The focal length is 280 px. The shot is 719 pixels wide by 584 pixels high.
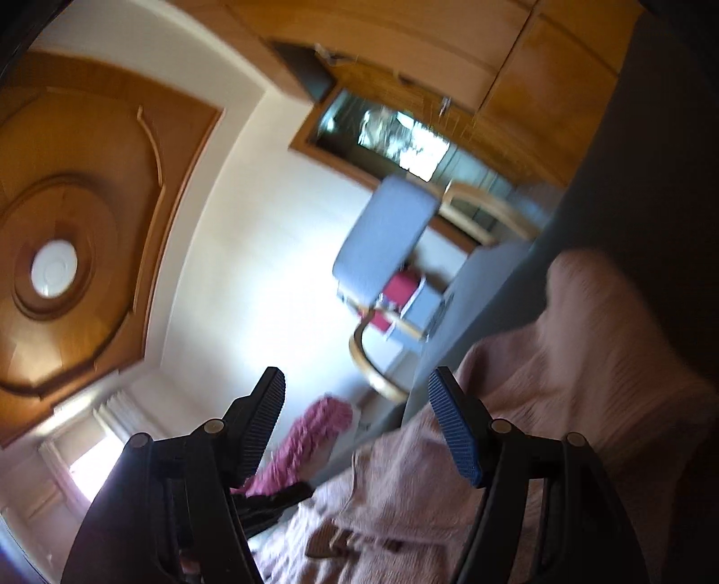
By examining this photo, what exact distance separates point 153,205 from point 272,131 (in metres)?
1.44

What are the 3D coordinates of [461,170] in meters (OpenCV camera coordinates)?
(1.188, -1.406, 2.651)

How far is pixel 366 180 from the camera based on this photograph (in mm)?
2351

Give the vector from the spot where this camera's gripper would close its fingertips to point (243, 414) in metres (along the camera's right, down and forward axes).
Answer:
(-0.037, 0.002, -0.050)

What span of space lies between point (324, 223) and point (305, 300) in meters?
0.78

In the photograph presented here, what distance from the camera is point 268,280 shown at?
2.77m

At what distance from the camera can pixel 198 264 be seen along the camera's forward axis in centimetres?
290.9

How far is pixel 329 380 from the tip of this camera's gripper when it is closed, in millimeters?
2908

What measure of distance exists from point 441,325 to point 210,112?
2703mm

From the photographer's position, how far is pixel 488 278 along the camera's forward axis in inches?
22.79

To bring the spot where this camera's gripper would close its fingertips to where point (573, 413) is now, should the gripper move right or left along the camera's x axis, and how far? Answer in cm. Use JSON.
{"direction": "right", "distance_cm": 12.2}

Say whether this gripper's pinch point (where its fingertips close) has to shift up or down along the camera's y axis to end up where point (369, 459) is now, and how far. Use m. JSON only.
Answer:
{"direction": "down", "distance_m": 0.136}

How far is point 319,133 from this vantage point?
8.095ft

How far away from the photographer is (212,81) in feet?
5.34

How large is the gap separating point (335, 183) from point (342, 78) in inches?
41.08

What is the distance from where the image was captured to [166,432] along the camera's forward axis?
2.66 meters

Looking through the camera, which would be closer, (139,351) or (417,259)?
(417,259)

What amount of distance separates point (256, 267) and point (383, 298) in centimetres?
143.1

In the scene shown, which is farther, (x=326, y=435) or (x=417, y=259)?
(x=417, y=259)

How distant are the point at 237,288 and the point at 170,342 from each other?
155.0 centimetres

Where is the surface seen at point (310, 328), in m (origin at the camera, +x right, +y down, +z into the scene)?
(-0.440, 0.312, 2.793)

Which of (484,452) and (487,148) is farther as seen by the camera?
(487,148)

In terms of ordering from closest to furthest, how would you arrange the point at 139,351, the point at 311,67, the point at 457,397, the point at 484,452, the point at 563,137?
the point at 484,452, the point at 457,397, the point at 563,137, the point at 311,67, the point at 139,351

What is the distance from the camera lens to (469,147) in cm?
201.5

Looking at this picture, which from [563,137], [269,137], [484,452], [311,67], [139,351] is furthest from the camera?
[139,351]

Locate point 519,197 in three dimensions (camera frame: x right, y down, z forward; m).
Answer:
(1.448, -0.876, 1.975)

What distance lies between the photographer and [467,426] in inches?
2.97
